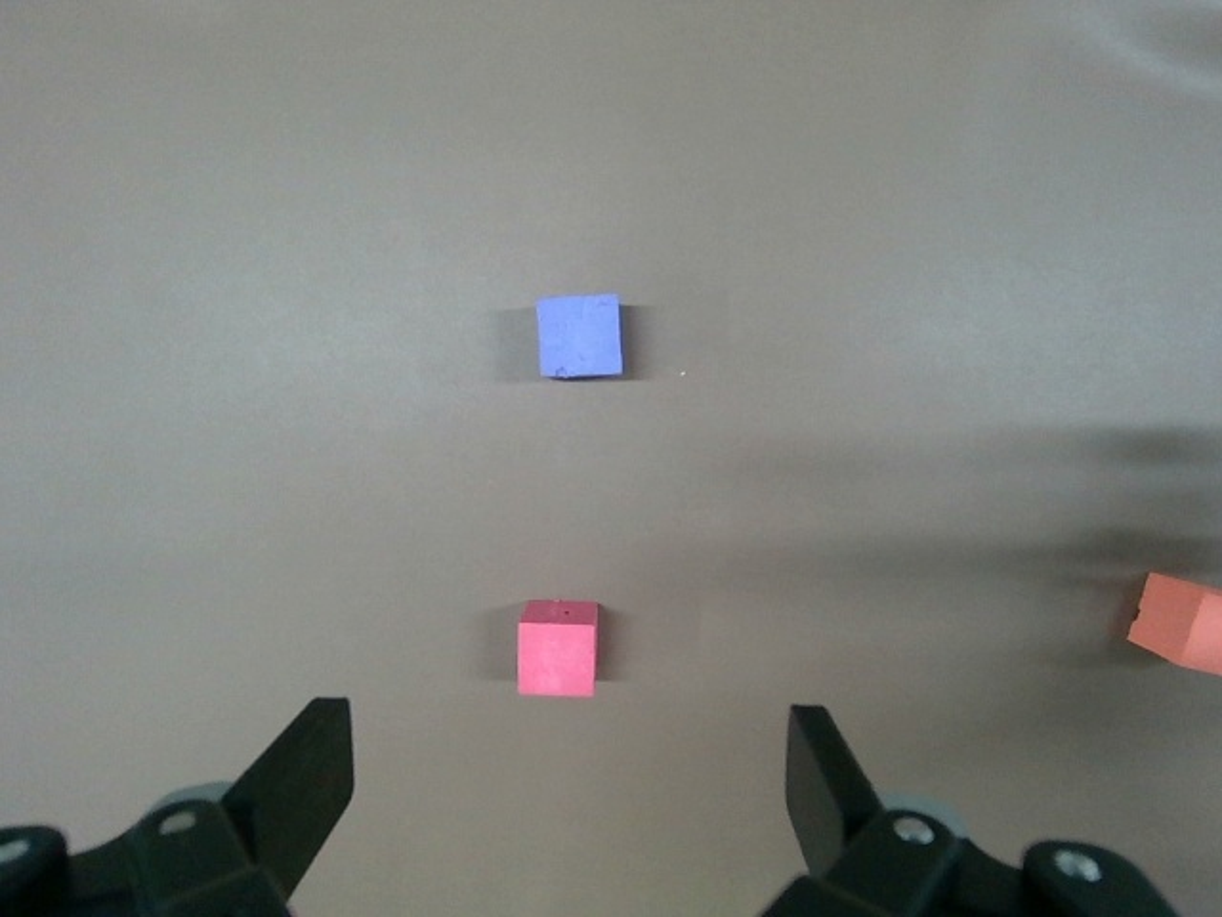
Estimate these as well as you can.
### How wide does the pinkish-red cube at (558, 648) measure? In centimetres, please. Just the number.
6.6

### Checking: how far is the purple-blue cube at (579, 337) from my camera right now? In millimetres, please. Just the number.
554

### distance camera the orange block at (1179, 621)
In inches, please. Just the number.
23.1

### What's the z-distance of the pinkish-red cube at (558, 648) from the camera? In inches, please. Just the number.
22.9

